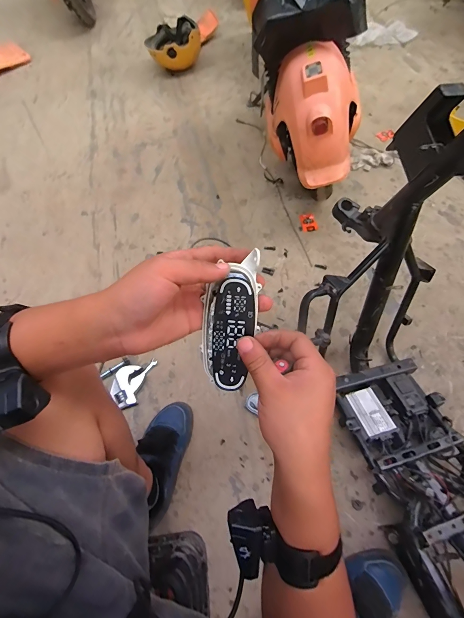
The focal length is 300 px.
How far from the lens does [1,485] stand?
294 millimetres

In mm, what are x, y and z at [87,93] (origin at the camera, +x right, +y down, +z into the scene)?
(-697, -1039, 1460)

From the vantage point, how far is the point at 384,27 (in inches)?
63.09

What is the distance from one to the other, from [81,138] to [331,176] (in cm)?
110.6

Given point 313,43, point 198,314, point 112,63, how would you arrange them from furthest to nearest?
1. point 112,63
2. point 313,43
3. point 198,314

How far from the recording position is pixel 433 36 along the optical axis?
1588 mm

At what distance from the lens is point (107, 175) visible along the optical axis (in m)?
1.189

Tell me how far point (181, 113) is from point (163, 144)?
0.226 m

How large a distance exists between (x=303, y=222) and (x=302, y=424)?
0.892 metres

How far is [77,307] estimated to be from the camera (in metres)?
0.260

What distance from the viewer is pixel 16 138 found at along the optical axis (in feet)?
4.244

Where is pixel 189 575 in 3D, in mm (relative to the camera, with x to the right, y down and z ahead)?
(-78, 494, 561)

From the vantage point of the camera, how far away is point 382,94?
1369 millimetres

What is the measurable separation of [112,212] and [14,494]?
98.7 cm

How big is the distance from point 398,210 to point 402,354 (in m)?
0.443

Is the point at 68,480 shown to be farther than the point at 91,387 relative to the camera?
No

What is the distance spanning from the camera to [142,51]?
5.433 ft

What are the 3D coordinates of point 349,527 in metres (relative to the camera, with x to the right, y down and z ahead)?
(0.257, 0.477, 0.662)

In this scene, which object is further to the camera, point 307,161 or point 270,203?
point 270,203

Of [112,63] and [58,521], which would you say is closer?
[58,521]

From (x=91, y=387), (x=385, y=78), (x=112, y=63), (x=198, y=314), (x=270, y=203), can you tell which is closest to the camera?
(x=198, y=314)

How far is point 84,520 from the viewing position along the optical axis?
0.345 m

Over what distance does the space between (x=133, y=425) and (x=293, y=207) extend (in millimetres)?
858
